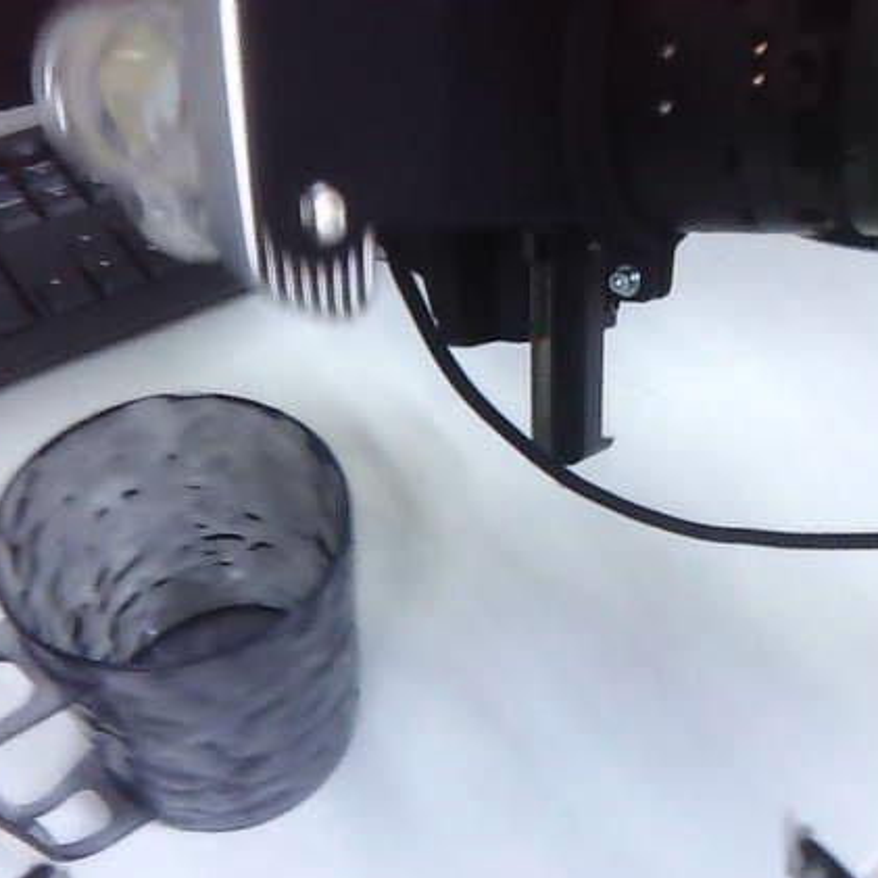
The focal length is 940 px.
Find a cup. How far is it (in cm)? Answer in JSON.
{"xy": [178, 605], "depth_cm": 29.6}
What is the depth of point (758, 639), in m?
0.318
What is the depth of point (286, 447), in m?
0.243
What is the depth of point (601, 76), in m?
0.182
